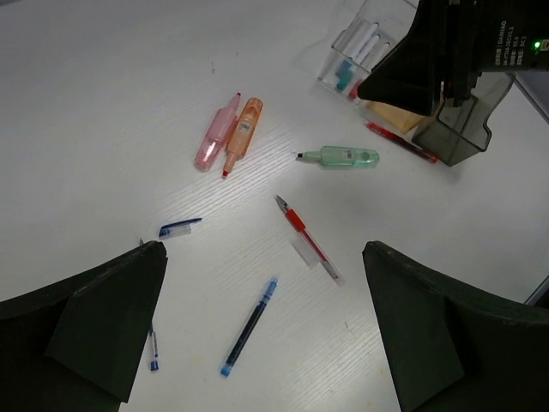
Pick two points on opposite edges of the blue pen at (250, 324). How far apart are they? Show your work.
True size ≈ 11.7 cm
Opposite edges: (223, 375), (276, 278)
Size in pixels = √((276 - 223)² + (375 - 278)²) = 111 px
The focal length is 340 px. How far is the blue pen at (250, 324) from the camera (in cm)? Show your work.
Distance = focal length · true size / size in pixels = 340 · 11.7 / 111 = 35.8 cm
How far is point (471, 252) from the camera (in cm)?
46.4
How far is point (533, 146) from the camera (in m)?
0.547
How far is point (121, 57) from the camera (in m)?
0.425
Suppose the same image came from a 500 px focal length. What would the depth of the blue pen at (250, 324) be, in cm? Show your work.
Distance = focal length · true size / size in pixels = 500 · 11.7 / 111 = 52.7 cm
